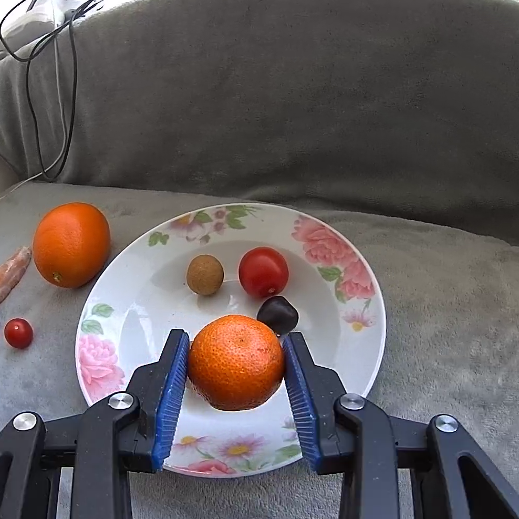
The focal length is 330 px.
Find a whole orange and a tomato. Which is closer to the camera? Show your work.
Whole orange: at (237, 354), depth: about 10.4 cm
Tomato: at (263, 269), depth: about 19.3 cm
Depths: 10.4 < 19.3
Answer: whole orange
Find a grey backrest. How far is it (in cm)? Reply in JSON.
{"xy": [392, 93], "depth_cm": 18.8}
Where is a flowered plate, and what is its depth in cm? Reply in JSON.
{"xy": [141, 297], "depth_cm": 21.1}
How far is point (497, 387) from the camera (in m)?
0.132
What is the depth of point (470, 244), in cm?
20.6
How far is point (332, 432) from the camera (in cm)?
7.0
